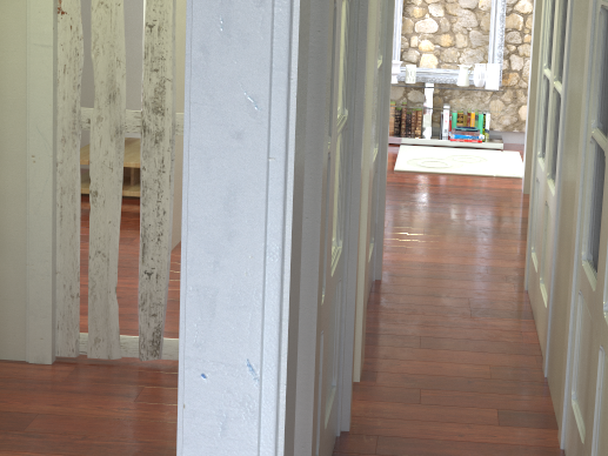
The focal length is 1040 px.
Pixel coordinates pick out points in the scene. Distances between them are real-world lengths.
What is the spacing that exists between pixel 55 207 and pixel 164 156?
1.62 feet

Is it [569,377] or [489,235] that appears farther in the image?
[489,235]

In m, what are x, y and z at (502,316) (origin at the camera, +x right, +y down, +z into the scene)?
(0.97, 0.43, 5.12)

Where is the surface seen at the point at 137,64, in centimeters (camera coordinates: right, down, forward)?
(-124, -122, 780)

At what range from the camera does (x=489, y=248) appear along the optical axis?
246 inches

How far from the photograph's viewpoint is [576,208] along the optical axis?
3.61 meters

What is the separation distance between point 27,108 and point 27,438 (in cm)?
127

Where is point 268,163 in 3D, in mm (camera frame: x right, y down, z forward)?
(-42, -77, 1252)

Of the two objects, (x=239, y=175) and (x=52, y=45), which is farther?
(x=52, y=45)

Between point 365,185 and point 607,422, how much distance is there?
1.50 m

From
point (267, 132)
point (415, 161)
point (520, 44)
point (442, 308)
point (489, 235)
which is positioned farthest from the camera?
point (520, 44)

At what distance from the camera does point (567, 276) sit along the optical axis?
3873mm

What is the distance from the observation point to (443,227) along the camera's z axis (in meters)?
6.69

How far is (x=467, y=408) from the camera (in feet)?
13.6

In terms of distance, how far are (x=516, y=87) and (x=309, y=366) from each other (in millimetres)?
7299

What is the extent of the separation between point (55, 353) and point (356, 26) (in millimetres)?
1976

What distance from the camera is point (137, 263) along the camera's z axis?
229 inches

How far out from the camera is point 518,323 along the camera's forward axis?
504 cm

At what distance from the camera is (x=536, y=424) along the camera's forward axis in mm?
4001

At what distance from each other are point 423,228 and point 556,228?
240cm

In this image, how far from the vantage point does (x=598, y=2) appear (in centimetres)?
334

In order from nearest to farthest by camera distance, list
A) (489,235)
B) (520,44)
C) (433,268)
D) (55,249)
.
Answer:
(55,249) < (433,268) < (489,235) < (520,44)
